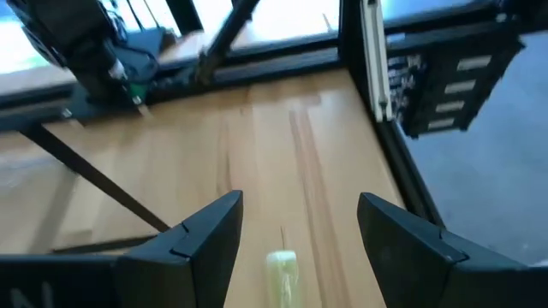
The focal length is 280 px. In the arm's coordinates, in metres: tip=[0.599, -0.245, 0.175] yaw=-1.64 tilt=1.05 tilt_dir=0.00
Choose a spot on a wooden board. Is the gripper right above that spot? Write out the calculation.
Wooden board: pixel (275, 139)
Going straight down, the gripper lands at: (313, 301)
Error right in the image ≈ -0.033 m
Error up in the image ≈ 0.181 m
Image right, in the arm's axes = (cos(yaw), sin(yaw)) = (cos(-1.64), sin(-1.64)) = (-0.069, -0.998)
Image up, in the arm's axes = (-sin(yaw), cos(yaw)) = (0.998, -0.069)
Move = error right · image right + error up · image up = -0.033 · (-0.069, -0.998) + 0.181 · (0.998, -0.069) = (0.183, 0.020) m
New position = tip + move = (0.599, -0.245) + (0.183, 0.020) = (0.782, -0.225) m
Length of the move = √(0.183² + 0.020²) = 0.184 m
Lined up (within 0.02 m)? 0.184 ≥ 0.02, so no
